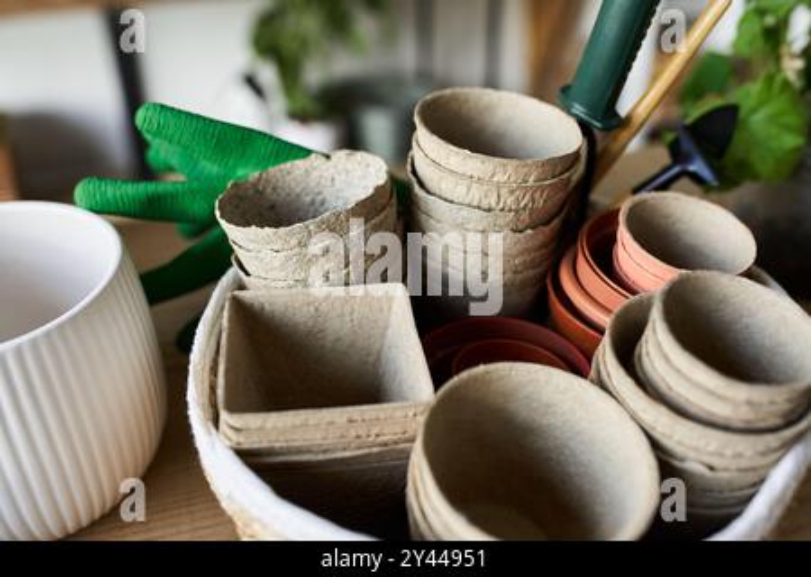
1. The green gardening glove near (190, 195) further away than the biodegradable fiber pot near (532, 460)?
Yep.
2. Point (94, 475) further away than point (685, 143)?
Nope.
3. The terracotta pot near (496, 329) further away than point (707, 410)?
Yep.
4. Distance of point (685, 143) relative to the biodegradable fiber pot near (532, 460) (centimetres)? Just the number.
16.6
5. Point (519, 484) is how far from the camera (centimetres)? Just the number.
46.8
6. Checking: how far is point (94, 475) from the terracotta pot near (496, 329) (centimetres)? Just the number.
17.3
